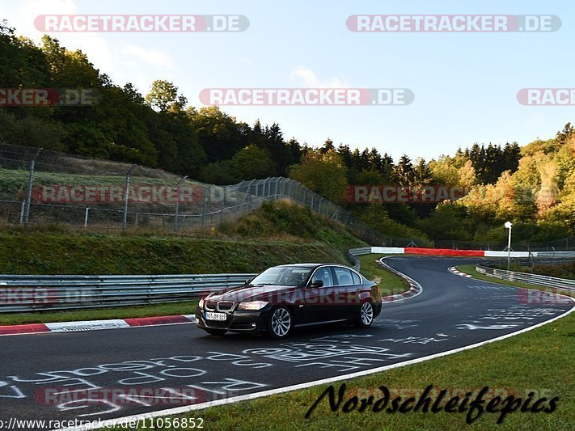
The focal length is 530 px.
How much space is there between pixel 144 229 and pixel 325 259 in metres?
13.5

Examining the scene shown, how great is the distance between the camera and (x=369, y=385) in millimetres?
6148

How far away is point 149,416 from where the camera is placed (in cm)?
493

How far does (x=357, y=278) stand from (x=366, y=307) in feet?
2.45

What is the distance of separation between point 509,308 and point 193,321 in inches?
458

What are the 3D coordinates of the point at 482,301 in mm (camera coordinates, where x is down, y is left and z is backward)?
(3569, -8109, -21805)

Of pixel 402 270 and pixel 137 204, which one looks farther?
pixel 402 270

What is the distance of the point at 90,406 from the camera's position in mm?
5367

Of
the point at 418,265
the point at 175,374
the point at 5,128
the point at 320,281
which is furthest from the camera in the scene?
the point at 418,265

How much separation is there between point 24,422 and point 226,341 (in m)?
5.59

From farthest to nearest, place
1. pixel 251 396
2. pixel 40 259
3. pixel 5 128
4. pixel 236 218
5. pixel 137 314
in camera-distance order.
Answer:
pixel 5 128
pixel 236 218
pixel 40 259
pixel 137 314
pixel 251 396

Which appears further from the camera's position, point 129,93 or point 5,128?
point 129,93

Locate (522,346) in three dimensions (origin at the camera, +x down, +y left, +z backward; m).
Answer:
(2.34, -4.18, -9.33)

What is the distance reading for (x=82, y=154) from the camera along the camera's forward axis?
56318 millimetres

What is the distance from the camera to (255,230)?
31.9 m

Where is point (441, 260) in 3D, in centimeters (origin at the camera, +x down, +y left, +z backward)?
(480, -1635, -5558)

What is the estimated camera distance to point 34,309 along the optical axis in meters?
13.4

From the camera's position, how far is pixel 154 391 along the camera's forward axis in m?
6.03

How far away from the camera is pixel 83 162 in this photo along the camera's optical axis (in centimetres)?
3774

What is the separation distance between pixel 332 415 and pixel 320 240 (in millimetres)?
38549

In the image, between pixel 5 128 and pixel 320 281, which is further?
pixel 5 128

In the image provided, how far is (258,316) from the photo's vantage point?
10183 mm

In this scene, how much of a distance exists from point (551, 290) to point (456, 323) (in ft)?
68.5
